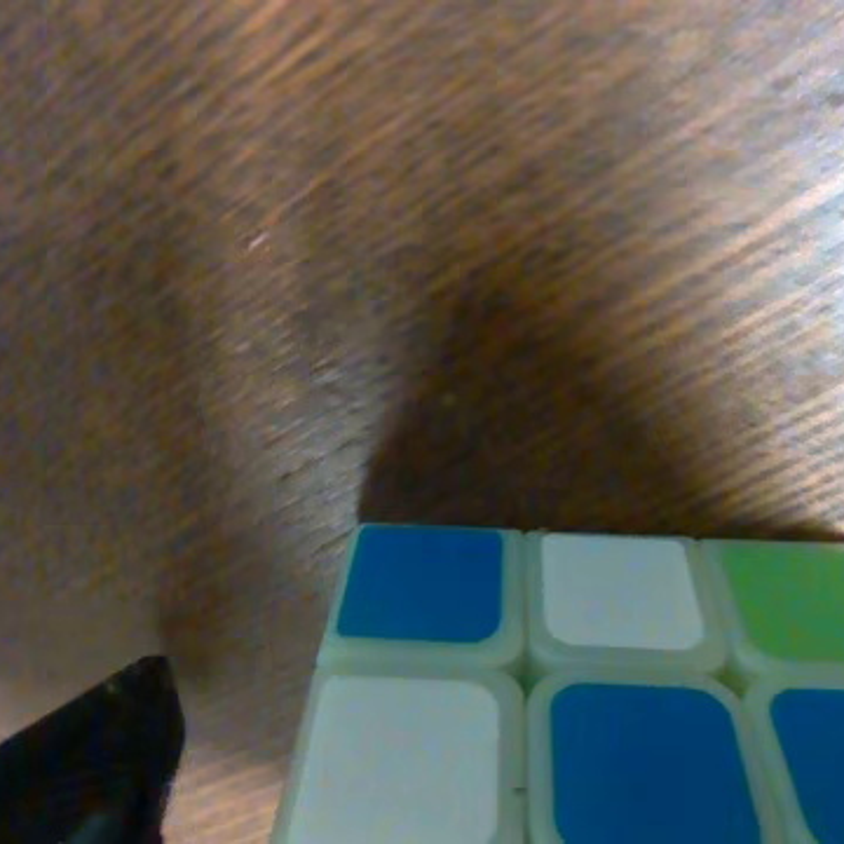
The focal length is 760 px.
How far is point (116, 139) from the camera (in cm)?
6.2
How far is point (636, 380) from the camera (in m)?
0.073
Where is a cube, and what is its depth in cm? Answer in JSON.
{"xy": [406, 777], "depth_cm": 5.8}
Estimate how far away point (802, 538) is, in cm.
8.4
